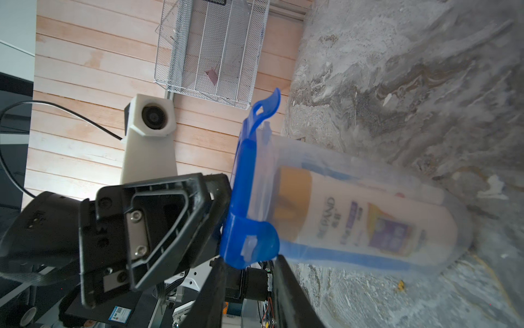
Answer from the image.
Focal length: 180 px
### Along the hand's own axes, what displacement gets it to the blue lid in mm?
Should be 1 mm to the left, 11 mm up and 4 mm forward.

